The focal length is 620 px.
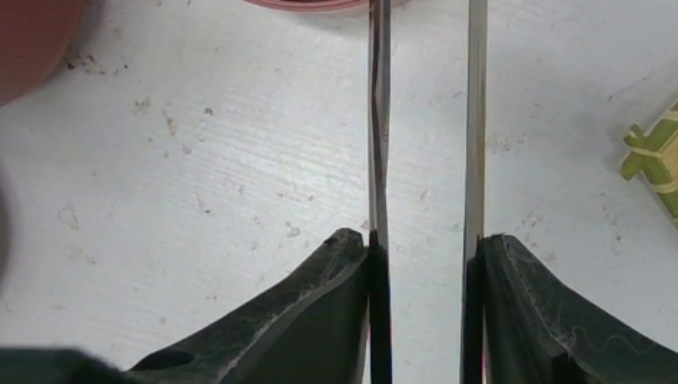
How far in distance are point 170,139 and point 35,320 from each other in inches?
5.09

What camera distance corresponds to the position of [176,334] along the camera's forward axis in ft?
1.137

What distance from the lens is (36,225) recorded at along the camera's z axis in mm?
348

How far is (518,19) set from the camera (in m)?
0.271

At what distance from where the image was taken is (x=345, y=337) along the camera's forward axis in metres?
0.107

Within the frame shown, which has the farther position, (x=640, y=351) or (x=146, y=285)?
(x=146, y=285)

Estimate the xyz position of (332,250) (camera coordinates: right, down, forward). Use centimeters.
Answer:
(-0.1, 1.2, 12.8)

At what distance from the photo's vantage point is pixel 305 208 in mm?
315

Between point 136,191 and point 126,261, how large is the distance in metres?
0.038

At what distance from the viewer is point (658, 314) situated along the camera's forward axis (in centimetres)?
28.9

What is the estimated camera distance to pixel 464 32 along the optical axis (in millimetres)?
278

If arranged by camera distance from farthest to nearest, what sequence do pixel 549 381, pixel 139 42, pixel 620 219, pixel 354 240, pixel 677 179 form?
1. pixel 139 42
2. pixel 620 219
3. pixel 677 179
4. pixel 354 240
5. pixel 549 381

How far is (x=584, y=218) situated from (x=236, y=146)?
6.79 inches

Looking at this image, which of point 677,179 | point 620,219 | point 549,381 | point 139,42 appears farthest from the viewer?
point 139,42

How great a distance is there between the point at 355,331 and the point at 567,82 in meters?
0.198

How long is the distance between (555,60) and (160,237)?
0.215 m

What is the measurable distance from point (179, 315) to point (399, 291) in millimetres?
117

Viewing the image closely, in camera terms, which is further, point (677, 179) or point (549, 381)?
point (677, 179)

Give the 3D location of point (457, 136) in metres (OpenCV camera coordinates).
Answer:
(0.056, -0.026, 0.290)

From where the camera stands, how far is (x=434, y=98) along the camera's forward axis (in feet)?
0.945

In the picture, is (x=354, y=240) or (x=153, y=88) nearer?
(x=354, y=240)

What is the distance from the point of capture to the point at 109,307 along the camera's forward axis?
0.351m

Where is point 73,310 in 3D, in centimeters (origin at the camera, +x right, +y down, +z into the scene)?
(-13.8, 6.2, 35.6)
